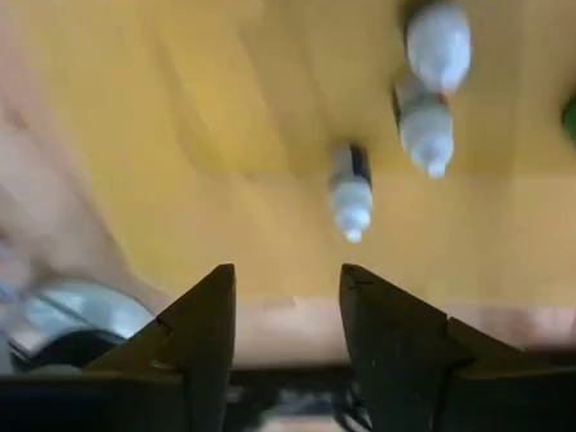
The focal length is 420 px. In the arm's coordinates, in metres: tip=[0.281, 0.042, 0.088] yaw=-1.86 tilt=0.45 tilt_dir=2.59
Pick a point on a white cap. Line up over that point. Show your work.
White cap: at (437, 40)
Where the gripper would land: (311, 93)
Error right in the image ≈ 0.034 m
Error up in the image ≈ 0.040 m
Image right, in the arm's axes = (cos(yaw), sin(yaw)) = (cos(-1.86), sin(-1.86)) = (-0.285, -0.958)
Image up, in the arm's axes = (-sin(yaw), cos(yaw)) = (0.958, -0.285)
Move = error right * image right + error up * image up = 0.034 * (-0.285, -0.958) + 0.040 * (0.958, -0.285) = (0.029, -0.044) m
Target = tip + move = (0.281, 0.042) + (0.029, -0.044) = (0.310, -0.002) m
Distance to move = sqrt(0.029^2 + (-0.044)^2) = 0.053 m
Lined up before moving (within 0.02 m)? 0.053 >= 0.02, so no
